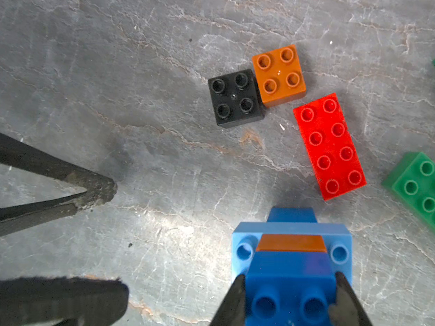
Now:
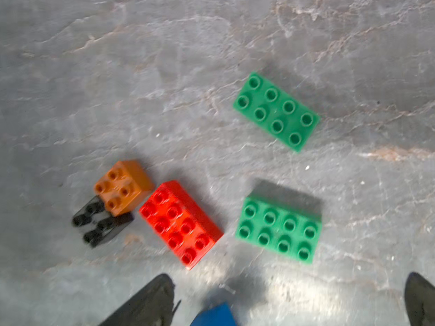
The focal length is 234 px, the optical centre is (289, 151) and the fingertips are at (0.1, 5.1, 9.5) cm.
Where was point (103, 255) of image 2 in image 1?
[208, 142]
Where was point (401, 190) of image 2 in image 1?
out of view
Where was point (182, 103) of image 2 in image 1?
[373, 22]
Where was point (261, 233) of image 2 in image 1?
[428, 197]
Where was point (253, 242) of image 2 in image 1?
[410, 202]
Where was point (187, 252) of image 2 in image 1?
[335, 179]
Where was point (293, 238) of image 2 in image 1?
out of view
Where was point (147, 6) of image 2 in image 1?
out of view
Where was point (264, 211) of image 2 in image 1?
out of view
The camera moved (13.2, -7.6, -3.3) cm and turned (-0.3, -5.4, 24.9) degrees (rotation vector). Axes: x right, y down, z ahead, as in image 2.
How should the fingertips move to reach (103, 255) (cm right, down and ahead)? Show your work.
In image 1: (208, 142)
Lens distortion: small
With the camera's turn undone = (208, 142) rotated by (0.3, 5.4, -24.9) degrees = (235, 170)
Parallax in x = 235 - 103 = 132 px
Pixels from centre = 235 - 289 = -54 px
Depth = (focal length · move right - pixels from centre · move ahead) / parallax = (234 · 13.2 - (-54) · (-3.3)) / 132 = (3088.8 - 178.2) / 132 = 2910.6 / 132 = 22.1 cm
Right of the camera ≈ -17.6 cm
Down from the camera ≈ 9.2 cm
Offset = (right, down, depth) - fingertips = (-17.6, 9.2, 22.1) - (0.1, 5.1, 9.5) = (-17.7, 4.1, 12.6) cm
Between the fingers? no
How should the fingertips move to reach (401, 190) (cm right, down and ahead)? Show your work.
In image 1: out of view, so can't triangulate
Depth ≈ 19.0 cm
Right of the camera ≈ 9.1 cm
Down from the camera ≈ 3.0 cm
Offset = (right, down, depth) - fingertips = (9.1, 3.0, 19.0) - (0.1, 5.1, 9.5) = (9.0, -2.1, 9.5) cm
Between the fingers? no
